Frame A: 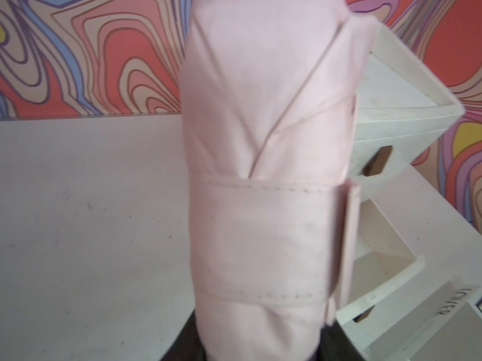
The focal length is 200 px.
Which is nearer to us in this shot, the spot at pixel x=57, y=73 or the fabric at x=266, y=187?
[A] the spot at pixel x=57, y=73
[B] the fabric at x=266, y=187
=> B
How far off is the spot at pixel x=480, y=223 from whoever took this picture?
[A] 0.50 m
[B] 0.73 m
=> A
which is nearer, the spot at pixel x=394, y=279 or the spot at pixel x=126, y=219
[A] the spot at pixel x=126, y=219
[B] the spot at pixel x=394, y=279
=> B
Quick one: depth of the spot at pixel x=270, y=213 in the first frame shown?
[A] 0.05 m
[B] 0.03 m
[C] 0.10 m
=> A
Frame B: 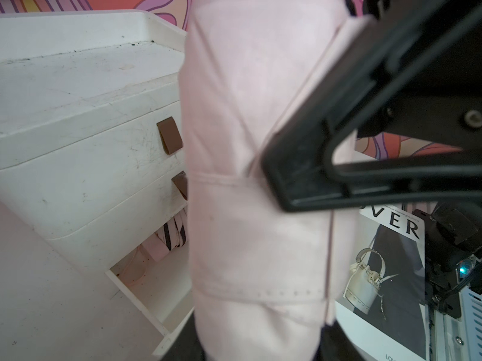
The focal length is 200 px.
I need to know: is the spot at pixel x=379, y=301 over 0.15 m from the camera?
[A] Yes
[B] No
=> A
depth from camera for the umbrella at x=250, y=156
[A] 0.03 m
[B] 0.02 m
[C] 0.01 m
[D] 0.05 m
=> D
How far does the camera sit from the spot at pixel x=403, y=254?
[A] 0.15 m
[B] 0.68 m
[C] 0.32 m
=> C
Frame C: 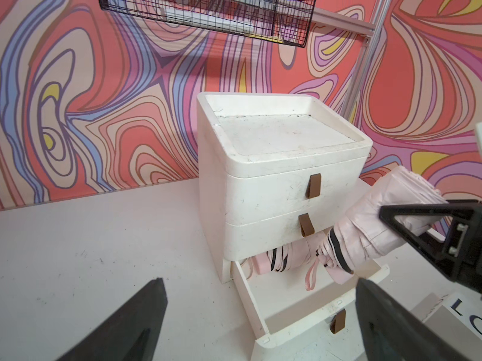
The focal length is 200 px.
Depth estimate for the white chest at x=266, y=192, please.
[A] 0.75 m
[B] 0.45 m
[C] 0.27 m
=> C
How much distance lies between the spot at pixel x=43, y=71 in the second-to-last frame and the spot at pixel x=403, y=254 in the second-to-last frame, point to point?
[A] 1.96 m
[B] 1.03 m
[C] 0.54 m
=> C
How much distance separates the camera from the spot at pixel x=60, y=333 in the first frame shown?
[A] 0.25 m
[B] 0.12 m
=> A
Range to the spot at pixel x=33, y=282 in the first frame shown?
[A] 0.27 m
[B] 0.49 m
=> A
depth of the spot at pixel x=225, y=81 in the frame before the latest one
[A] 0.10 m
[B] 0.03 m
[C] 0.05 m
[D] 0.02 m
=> C
